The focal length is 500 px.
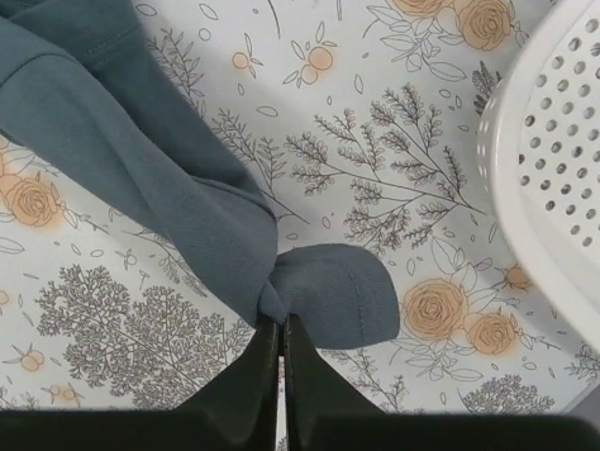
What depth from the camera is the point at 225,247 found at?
0.163 meters

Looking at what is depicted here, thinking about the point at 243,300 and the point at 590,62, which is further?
the point at 590,62

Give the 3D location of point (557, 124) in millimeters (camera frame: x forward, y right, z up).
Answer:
(276, 140, 54)

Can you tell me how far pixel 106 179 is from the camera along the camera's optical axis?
0.194 meters

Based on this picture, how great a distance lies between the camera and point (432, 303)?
29.6 cm

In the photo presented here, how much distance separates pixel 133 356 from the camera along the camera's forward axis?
0.294 meters

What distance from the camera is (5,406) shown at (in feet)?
0.971

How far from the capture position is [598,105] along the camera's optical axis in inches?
10.84

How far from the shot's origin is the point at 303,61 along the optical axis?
0.269 m

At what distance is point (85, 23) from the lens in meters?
0.239

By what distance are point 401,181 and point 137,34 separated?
0.517 feet

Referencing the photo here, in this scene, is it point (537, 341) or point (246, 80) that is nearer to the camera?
point (246, 80)

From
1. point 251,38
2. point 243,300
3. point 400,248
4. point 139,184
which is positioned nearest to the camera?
point 243,300

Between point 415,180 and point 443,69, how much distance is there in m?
0.060

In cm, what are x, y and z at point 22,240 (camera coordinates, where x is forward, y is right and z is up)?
(27.8, -15.9, -0.8)

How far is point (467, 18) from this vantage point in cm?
26.9

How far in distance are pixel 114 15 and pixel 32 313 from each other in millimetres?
173

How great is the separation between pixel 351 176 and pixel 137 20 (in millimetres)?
136

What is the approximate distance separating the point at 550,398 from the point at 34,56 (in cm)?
33.8

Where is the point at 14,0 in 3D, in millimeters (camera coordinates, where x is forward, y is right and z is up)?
(242, -138, 109)

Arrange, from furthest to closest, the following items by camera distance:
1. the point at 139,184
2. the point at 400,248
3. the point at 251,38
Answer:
the point at 400,248 > the point at 251,38 > the point at 139,184

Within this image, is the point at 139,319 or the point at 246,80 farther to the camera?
the point at 139,319

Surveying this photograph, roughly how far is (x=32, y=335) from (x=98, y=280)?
55 mm
